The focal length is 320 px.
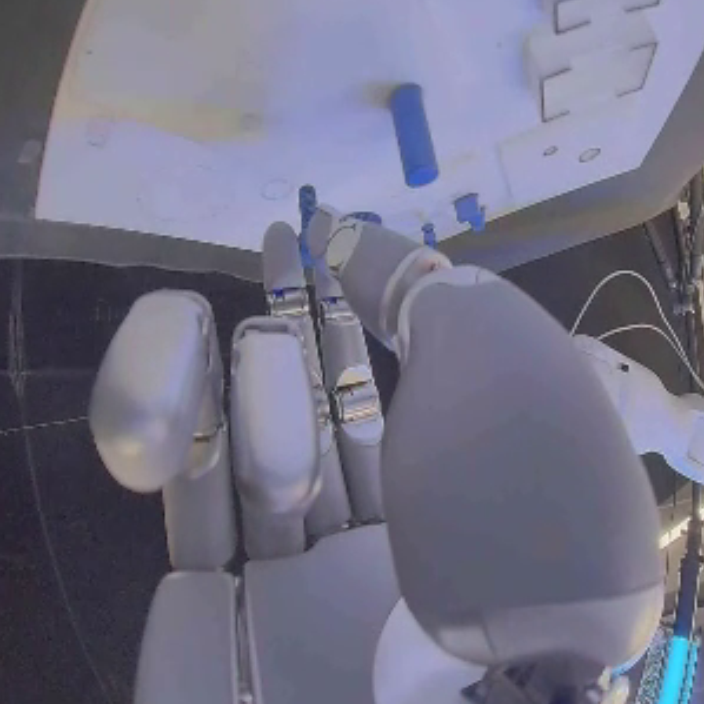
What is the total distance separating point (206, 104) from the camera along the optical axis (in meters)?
0.125

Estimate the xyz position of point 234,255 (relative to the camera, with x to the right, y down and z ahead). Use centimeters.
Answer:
(-11.9, -7.5, 30.2)

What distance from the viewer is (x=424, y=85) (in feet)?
0.452

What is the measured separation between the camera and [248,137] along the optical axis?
0.153 meters

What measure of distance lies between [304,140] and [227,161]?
0.047 meters

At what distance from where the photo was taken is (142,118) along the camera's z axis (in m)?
0.118

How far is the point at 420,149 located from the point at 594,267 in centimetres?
70.1

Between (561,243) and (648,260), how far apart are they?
259mm

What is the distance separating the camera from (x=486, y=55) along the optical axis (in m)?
0.119

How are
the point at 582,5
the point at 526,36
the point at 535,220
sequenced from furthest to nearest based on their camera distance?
1. the point at 535,220
2. the point at 526,36
3. the point at 582,5

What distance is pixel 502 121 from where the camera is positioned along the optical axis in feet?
0.546

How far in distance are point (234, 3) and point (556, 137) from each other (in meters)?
0.219

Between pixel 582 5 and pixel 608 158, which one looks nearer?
pixel 582 5

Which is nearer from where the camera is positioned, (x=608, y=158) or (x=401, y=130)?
(x=401, y=130)

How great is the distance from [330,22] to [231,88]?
0.051 metres

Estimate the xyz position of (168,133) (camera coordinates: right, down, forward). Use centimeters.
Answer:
(-9.6, -8.5, 13.3)

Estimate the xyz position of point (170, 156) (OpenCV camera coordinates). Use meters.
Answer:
(-0.103, -0.083, 0.149)

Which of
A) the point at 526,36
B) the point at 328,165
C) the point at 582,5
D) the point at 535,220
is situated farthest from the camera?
the point at 535,220

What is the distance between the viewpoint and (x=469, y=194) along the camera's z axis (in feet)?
0.822

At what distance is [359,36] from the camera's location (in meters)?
0.107

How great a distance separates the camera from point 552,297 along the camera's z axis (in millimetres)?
638

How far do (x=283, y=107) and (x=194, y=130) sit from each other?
1.86 inches

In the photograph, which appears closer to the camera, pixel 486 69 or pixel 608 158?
pixel 486 69
